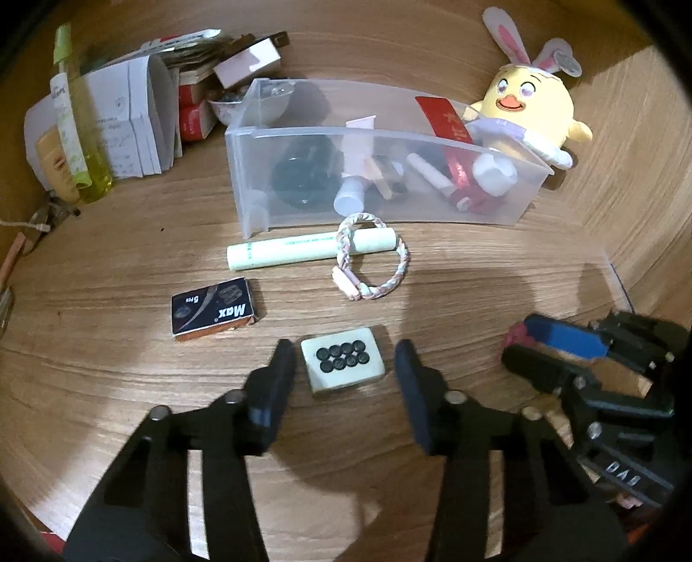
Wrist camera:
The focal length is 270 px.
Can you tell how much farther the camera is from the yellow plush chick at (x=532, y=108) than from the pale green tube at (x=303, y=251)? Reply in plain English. Around 7.1 cm deeper.
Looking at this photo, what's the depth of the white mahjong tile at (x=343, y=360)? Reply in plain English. Looks like 11.4 cm.
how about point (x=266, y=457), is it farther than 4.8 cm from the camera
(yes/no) yes
